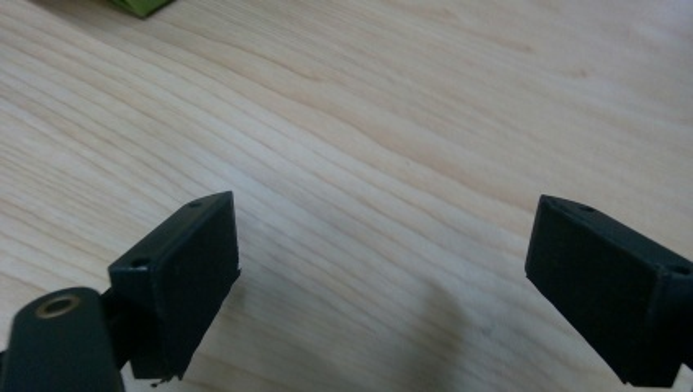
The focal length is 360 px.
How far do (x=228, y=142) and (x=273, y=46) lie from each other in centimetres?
5.9

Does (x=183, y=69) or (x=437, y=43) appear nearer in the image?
(x=183, y=69)

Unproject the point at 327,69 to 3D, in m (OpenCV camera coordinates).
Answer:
(-0.008, -0.057, 0.160)

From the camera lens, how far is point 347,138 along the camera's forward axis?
0.142 m

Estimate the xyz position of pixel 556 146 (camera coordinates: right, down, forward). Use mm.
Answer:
(96, -23, 161)

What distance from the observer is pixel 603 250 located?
0.070 m

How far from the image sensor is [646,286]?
0.202 ft

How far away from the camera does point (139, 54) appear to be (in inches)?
5.68

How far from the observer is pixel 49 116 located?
0.122m

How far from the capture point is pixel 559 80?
0.189 meters

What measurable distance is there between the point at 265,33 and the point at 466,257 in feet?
0.433

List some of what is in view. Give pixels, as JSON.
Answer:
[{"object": "green box", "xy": [138, 5]}]

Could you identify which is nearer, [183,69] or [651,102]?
[183,69]

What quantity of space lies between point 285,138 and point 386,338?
8.0cm

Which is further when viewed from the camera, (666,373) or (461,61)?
(461,61)

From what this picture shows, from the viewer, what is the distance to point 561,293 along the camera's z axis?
8.1 cm

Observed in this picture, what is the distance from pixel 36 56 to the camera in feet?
0.441

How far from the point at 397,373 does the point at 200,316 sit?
0.059 meters
